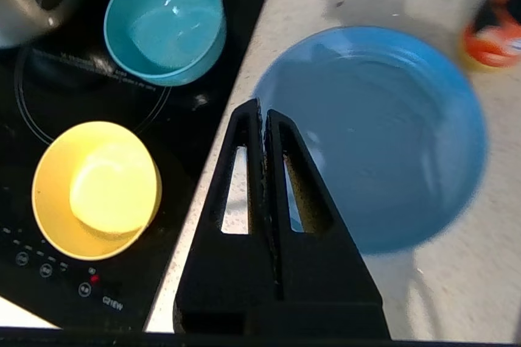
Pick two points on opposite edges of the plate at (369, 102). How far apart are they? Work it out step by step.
Actual size ≈ 19.3 cm
Endpoints: (320, 32), (452, 220)
Size in the image = √((452 - 320)² + (220 - 32)²) = 230 px
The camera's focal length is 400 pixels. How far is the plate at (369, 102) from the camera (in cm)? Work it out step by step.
Depth = focal length · actual size / size in the image = 400 · 19.3 / 230 = 33.6 cm
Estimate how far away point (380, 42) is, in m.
0.354
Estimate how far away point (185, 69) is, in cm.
33.3
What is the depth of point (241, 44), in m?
0.391
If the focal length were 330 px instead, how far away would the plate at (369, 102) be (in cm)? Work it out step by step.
Depth = focal length · actual size / size in the image = 330 · 19.3 / 230 = 27.7 cm
